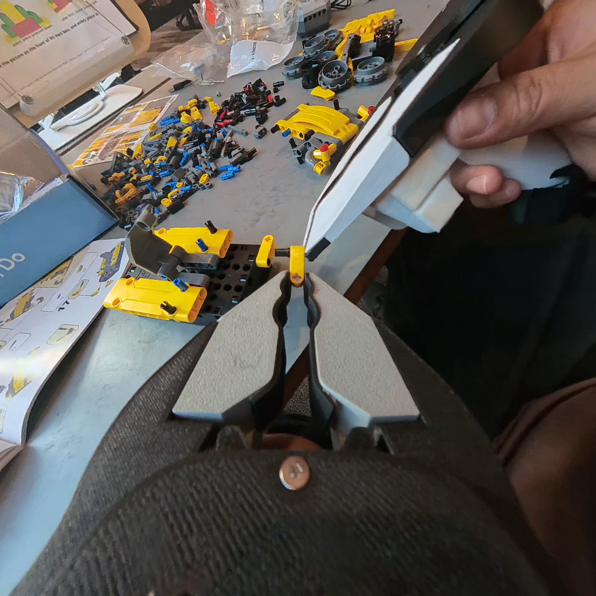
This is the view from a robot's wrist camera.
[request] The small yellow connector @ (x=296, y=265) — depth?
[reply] Approximately 13.6 cm.
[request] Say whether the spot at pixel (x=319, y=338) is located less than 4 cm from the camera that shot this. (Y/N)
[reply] N.
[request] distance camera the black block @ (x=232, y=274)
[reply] Approximately 16.6 cm.
